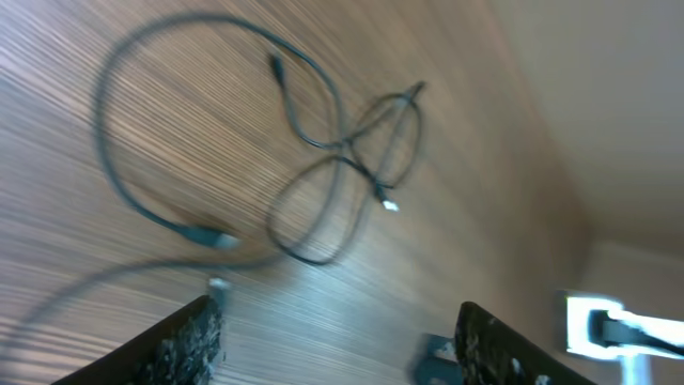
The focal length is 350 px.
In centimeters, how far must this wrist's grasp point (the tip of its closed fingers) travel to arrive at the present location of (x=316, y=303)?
26.0

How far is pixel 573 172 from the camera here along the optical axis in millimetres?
690

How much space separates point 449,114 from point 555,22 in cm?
17.7

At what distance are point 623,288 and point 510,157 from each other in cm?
57.9

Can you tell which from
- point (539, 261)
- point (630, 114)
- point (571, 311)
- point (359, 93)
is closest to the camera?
point (571, 311)

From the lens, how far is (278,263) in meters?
0.31

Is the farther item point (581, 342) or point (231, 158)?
point (231, 158)

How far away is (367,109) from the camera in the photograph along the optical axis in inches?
13.61

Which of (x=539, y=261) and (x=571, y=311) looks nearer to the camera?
(x=571, y=311)

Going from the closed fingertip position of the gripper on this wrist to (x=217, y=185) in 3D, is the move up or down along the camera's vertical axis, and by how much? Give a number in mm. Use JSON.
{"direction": "up", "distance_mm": 40}

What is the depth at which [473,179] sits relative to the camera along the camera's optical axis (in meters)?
0.49

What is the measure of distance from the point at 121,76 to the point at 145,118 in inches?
1.10

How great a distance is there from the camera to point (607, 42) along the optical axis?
0.42m

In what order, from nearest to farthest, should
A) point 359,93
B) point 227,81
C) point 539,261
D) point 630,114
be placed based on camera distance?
point 227,81
point 359,93
point 630,114
point 539,261

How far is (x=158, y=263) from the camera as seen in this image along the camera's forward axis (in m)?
0.25

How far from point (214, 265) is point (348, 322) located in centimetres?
17.1

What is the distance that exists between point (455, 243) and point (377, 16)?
309 mm

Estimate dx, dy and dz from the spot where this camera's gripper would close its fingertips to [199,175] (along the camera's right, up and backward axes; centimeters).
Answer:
(-10.4, 4.7, -15.9)

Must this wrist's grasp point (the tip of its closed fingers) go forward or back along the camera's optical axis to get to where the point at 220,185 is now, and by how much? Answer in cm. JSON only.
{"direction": "forward", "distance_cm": 17.0}

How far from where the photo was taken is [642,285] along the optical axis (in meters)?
0.81

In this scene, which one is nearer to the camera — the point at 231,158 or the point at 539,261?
the point at 231,158

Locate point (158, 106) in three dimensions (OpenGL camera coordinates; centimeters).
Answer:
(-12.4, 5.8, -23.1)

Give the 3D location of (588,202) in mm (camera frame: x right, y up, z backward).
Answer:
(546, -21, -762)

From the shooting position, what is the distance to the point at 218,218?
0.27 meters

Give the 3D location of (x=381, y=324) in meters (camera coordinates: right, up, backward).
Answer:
(0.045, -0.155, -0.410)

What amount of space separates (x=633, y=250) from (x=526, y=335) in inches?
15.72

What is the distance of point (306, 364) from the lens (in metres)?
0.35
